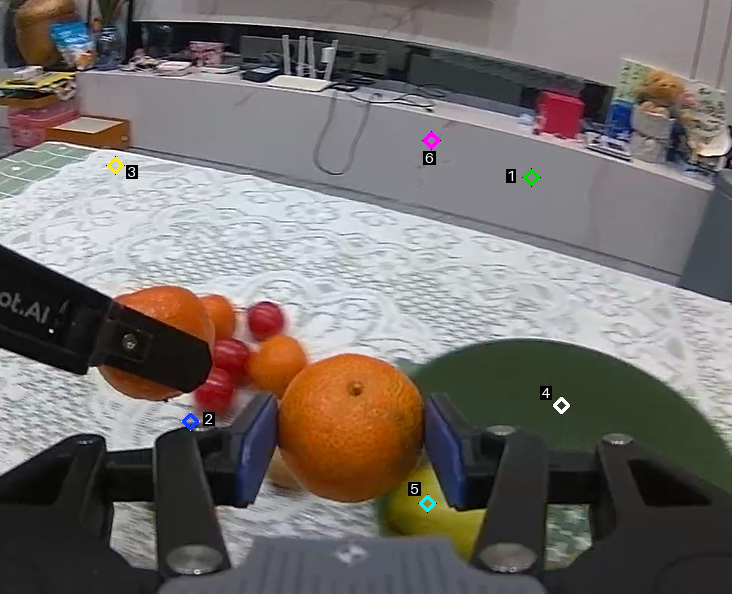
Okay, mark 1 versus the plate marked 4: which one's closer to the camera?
plate marked 4
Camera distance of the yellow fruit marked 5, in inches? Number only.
9.1
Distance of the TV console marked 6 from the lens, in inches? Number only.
62.7
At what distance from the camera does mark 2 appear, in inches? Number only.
12.8
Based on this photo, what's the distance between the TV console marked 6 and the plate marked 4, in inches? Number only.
55.3
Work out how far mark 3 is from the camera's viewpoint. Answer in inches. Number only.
27.2
